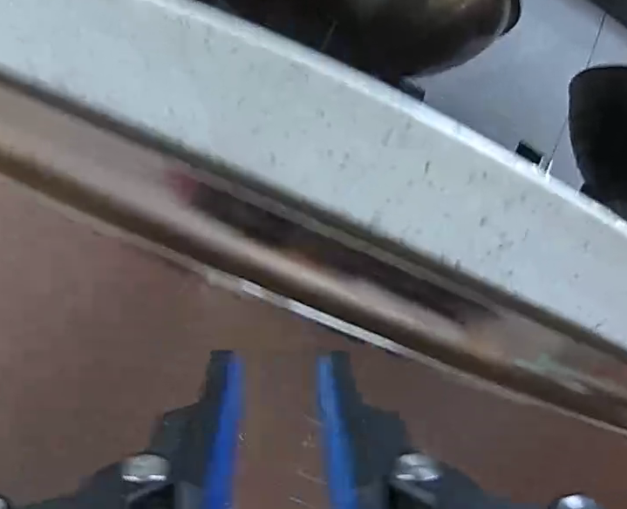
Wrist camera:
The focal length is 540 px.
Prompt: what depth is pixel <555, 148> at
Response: Approx. 0.769 m

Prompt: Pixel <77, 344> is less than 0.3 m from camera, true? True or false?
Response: True

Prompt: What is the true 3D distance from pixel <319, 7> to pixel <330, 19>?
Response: Approx. 0.014 m

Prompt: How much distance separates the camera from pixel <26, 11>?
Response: Approx. 0.152 m

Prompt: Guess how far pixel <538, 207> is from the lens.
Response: Approx. 0.180 m

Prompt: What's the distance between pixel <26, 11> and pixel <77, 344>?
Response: Approx. 0.125 m

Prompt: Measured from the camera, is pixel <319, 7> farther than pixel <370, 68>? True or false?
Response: False

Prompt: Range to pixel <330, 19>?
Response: Approx. 0.397 m

